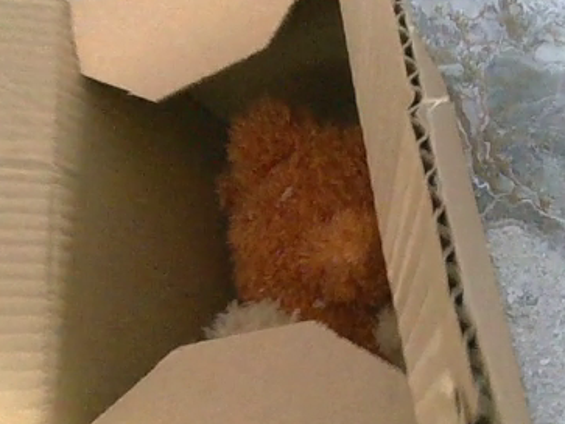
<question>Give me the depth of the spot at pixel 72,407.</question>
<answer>8.5 inches</answer>
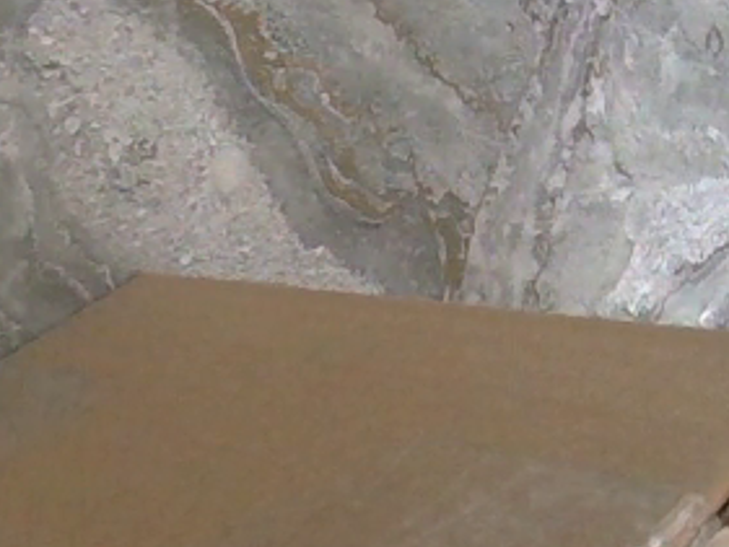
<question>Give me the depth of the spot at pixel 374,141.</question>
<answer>12.1 inches</answer>
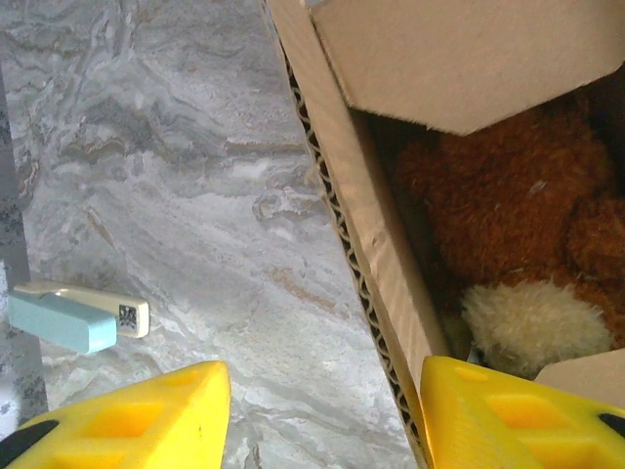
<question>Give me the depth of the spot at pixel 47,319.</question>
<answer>14.3 inches</answer>
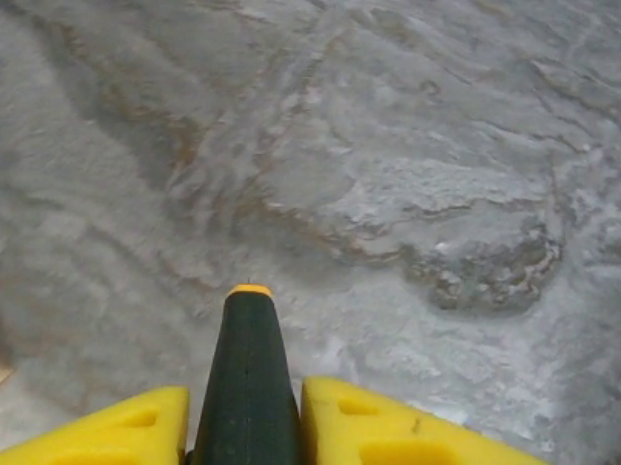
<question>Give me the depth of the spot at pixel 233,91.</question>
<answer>14.9 inches</answer>
